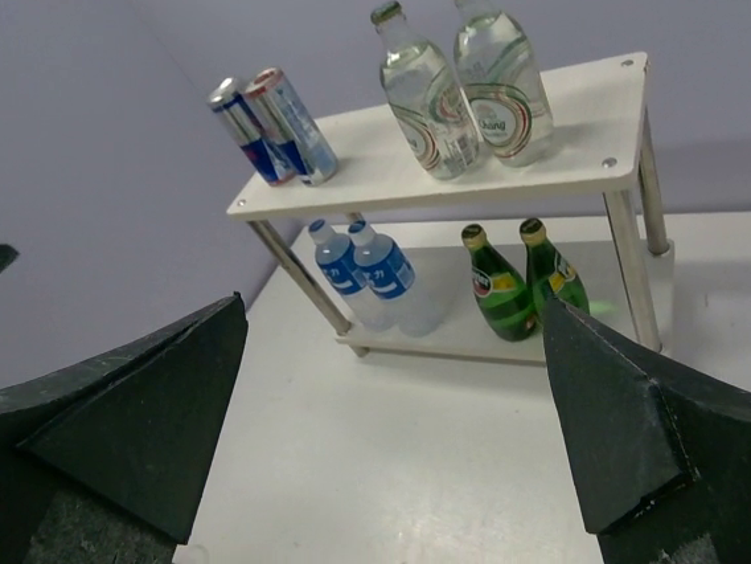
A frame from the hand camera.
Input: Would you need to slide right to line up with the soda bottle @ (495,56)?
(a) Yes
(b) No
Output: (a)
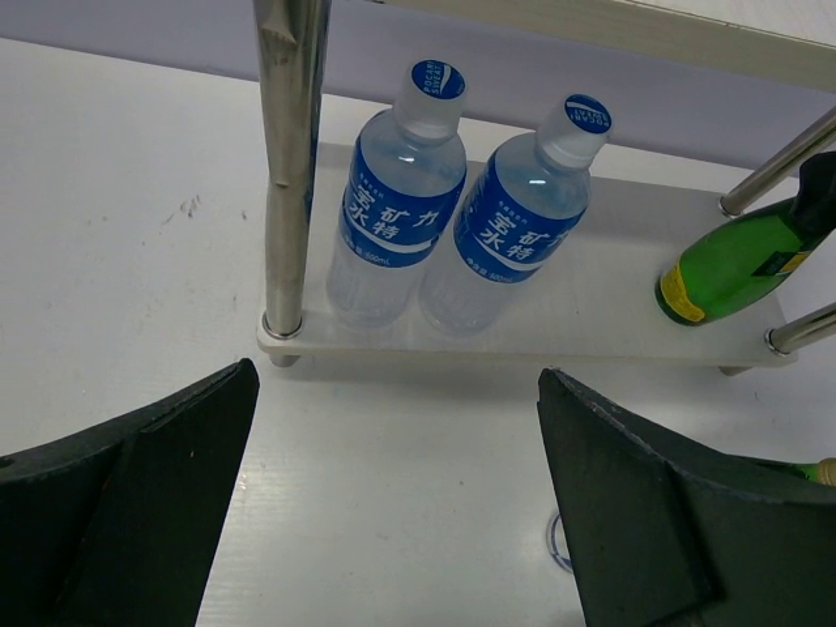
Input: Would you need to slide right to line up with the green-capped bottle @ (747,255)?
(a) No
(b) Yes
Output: (b)
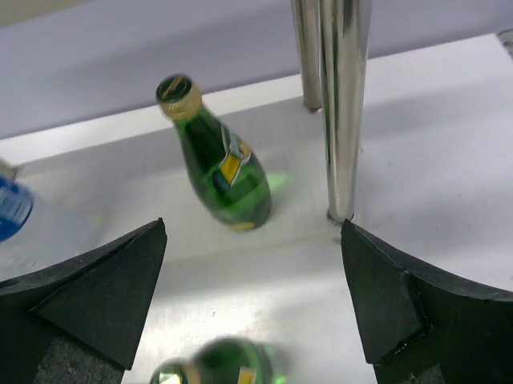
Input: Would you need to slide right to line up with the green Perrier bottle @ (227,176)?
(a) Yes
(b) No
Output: (b)
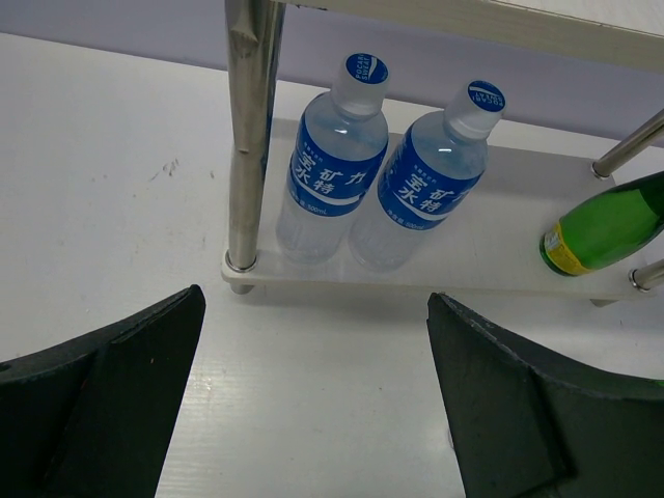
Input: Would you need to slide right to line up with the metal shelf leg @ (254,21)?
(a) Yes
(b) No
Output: (b)
